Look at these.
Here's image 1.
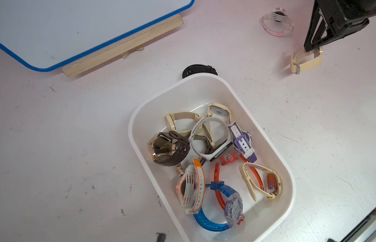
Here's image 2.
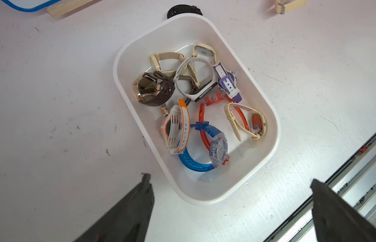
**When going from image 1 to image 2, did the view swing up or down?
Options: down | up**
down

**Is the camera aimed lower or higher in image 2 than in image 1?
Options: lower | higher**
lower

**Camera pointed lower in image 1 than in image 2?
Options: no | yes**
no

